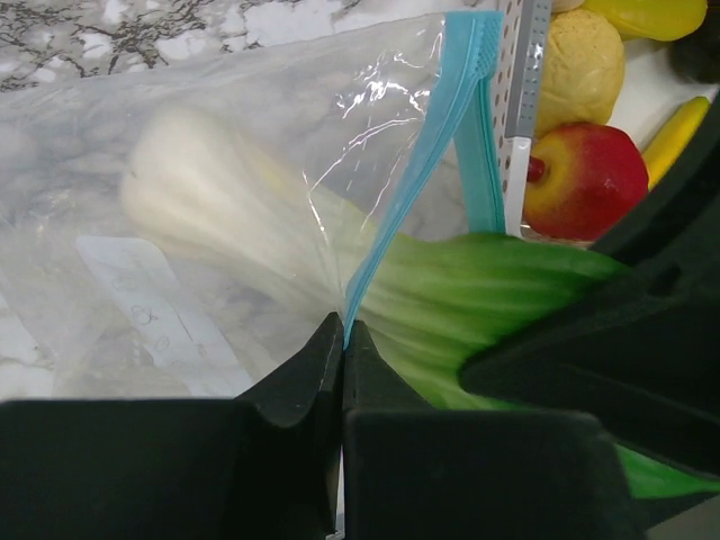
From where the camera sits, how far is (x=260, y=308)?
0.322m

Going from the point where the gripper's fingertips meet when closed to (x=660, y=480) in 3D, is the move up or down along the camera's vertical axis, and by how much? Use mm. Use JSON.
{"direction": "down", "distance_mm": 49}

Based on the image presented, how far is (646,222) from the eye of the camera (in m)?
0.125

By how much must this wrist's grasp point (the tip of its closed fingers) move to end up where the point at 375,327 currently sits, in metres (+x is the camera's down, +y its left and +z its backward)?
(0.001, -0.011, -0.017)

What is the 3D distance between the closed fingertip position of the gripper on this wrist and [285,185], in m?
0.179

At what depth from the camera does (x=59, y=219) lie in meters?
0.288

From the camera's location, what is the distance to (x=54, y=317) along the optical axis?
301 mm

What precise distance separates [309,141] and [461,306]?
0.189 m

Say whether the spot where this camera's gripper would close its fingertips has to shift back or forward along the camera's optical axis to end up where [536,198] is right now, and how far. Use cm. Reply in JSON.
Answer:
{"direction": "forward", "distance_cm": 12.0}

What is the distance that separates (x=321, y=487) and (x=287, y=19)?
0.991ft

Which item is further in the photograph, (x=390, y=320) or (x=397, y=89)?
(x=397, y=89)

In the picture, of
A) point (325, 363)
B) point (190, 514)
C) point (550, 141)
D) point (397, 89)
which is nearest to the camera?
point (190, 514)

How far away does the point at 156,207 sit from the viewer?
293mm

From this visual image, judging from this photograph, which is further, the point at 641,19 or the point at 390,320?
the point at 641,19

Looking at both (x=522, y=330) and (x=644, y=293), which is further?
(x=522, y=330)

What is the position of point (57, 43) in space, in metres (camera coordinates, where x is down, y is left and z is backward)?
(-0.144, 0.189, -0.270)

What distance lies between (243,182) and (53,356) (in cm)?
18.0

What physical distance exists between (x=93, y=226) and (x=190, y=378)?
12.6 centimetres

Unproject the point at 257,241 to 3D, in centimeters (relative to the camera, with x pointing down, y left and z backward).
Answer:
(-2.4, 7.4, -30.9)

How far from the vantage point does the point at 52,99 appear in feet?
0.904

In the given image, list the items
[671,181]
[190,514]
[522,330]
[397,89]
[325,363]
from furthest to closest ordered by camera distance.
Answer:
[397,89] → [522,330] → [671,181] → [325,363] → [190,514]

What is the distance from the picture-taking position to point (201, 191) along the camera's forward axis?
11.56 inches

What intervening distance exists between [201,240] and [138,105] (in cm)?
9.5

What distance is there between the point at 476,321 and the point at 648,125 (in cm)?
30.0

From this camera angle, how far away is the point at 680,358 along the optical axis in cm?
12.1

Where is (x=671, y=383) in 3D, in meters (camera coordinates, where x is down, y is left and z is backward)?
(0.031, -0.089, -0.126)

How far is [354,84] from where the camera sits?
0.945 feet
